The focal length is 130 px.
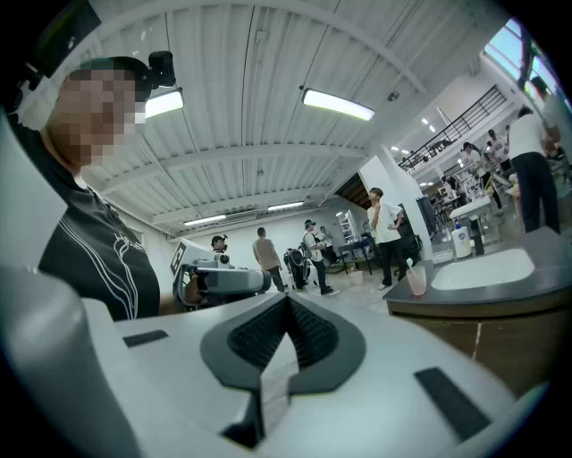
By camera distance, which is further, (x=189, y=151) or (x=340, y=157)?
(x=340, y=157)

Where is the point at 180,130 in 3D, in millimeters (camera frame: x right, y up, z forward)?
(-1326, 1219, 1194)

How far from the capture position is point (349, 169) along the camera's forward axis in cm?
312.7

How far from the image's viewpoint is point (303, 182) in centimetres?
354.7

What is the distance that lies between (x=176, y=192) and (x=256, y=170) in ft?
5.821

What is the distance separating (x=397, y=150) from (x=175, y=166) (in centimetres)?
543.4

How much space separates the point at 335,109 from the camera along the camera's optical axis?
1.288 metres

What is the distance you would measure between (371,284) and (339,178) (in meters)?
2.787

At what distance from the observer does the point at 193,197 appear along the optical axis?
267.5cm

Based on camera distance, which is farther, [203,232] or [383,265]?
[203,232]

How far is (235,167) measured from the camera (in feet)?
7.464

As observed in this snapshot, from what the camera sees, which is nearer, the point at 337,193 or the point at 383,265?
the point at 383,265

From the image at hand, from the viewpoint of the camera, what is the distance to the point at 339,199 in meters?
4.933

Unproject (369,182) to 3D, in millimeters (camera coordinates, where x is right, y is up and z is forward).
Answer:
(2078, 1143, 3009)

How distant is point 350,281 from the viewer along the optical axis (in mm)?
2875

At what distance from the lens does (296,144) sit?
2.113m

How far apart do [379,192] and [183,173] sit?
126.52 inches

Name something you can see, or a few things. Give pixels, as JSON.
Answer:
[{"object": "toothbrush", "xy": [410, 266]}]
